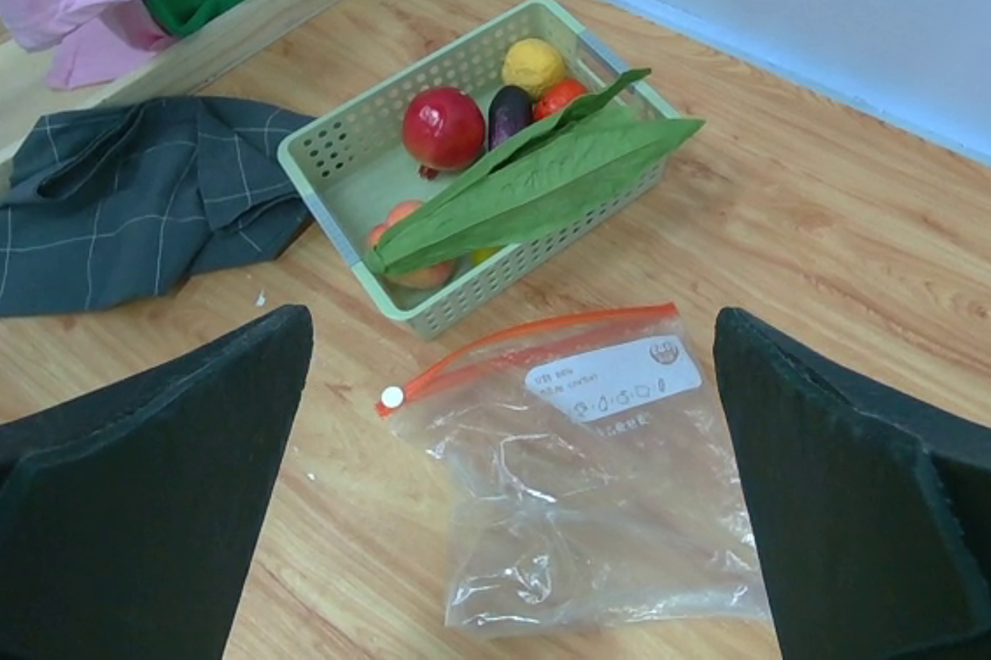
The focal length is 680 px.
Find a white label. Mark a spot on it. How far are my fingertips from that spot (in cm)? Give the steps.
Where the fingertips would meet: pixel (509, 325), depth ≈ 14.9 cm
White label: pixel (608, 380), depth ≈ 51.0 cm
Forward = object depth - fingertip depth = 51.0 - 14.9 = 36.1 cm
Right of the fingertips ≈ 5.8 cm
Down from the fingertips ≈ 8.9 cm
Total distance = √(forward² + right² + down²) = √(36.1² + 5.8² + 8.9²) = 37.6 cm
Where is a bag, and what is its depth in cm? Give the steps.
Position in the image: (576, 428)
Opposite edges: (530, 325), (601, 625)
Apparent size = √((601 - 530)² + (625 - 325)²) = 308 px
Real size ≈ 21.6 cm
Depth = focal length × real size / apparent size = 680 × 21.6 / 308 = 47.7 cm
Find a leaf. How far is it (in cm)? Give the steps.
Position in the image: (538, 195)
Opposite edges: (388, 274), (674, 119)
Apparent size = √((674 - 388)² + (274 - 119)²) = 325 px
Real size ≈ 25.5 cm
Depth = focal length × real size / apparent size = 680 × 25.5 / 325 = 53.4 cm
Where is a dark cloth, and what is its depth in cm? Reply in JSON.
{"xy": [142, 196], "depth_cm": 62.0}
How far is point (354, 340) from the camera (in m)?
0.59
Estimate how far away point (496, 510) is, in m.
0.48
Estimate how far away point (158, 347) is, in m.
0.59
